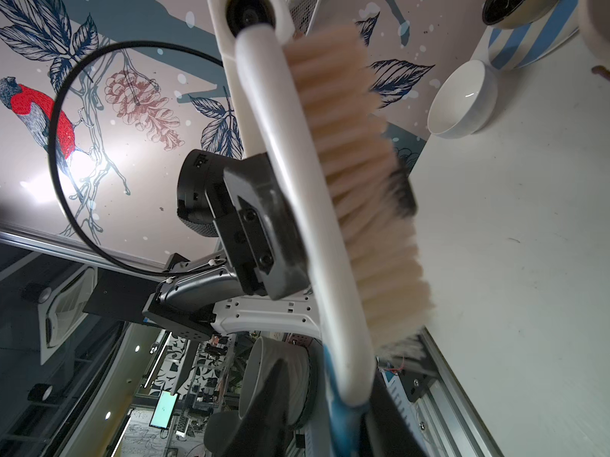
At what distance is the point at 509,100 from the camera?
1.259ft

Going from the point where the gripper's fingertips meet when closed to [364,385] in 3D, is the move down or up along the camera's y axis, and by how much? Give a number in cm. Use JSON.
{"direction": "up", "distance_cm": 1.6}

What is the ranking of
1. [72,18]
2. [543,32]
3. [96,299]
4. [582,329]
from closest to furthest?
[582,329], [543,32], [72,18], [96,299]

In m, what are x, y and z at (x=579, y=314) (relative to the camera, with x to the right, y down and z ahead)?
(0.270, 0.079, 0.236)

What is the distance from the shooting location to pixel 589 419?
21.2cm

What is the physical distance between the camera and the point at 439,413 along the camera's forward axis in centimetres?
35.3

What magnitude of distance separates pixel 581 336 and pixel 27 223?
104.6 centimetres

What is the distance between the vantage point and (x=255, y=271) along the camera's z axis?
6.08 inches

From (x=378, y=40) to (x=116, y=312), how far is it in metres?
0.985

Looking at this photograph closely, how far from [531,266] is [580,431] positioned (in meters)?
0.150

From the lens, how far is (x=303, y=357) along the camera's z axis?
76.5 cm

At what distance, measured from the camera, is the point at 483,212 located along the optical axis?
37.4 centimetres

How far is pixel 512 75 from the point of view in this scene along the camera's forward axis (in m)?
0.390

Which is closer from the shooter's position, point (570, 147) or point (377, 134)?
point (377, 134)

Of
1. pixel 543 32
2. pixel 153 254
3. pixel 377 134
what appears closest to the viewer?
pixel 377 134

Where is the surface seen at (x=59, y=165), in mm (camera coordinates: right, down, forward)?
(-557, -135, 618)

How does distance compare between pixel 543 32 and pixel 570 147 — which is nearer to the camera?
pixel 570 147

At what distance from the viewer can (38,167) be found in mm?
616

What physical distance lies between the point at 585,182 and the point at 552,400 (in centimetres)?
21.5

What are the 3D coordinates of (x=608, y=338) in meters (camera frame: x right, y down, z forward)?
(0.272, 0.092, 0.214)

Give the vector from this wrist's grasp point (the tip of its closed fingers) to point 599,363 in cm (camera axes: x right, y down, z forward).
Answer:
(25.8, 6.4, 11.9)

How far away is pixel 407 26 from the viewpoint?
53.5cm

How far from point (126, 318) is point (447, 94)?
0.992 meters

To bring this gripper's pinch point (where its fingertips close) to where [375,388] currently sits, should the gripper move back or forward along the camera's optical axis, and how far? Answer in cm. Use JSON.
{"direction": "back", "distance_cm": 2.4}

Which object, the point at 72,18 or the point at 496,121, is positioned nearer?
the point at 496,121

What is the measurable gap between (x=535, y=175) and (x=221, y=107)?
0.583 m

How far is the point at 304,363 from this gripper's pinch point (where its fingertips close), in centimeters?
72.7
